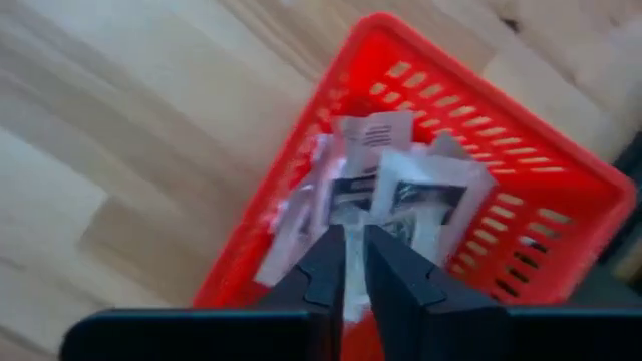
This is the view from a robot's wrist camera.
> Forward gap along the gripper's axis between gripper tips and the red basket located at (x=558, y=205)? (Unit: cm) Leave out the unit.
2.5
> You're looking through the wrist camera. How would you move to aim straight at the red basket? (Unit: cm)
right 8.6 and up 0.0
